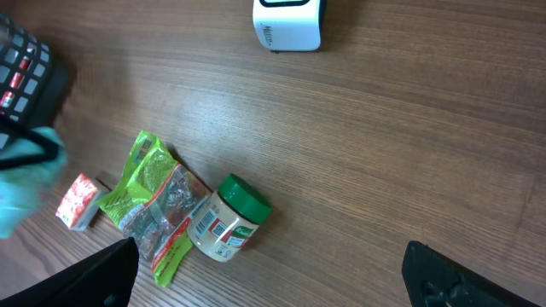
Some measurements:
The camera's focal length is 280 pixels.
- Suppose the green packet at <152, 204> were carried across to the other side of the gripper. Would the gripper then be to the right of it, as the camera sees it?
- no
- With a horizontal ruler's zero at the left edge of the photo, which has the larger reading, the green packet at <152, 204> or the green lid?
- the green lid
